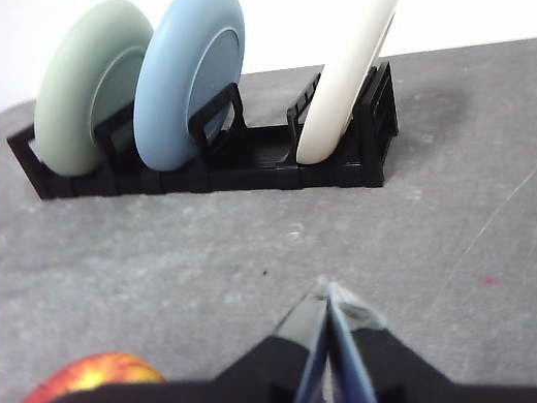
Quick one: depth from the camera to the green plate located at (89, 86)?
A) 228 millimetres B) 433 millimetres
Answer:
B
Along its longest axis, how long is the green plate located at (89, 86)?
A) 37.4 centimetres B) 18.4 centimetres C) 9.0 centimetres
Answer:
B
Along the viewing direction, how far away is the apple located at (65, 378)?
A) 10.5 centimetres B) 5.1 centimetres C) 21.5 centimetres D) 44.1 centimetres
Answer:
C
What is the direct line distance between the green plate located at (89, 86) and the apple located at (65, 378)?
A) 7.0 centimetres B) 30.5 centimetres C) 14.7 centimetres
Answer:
B
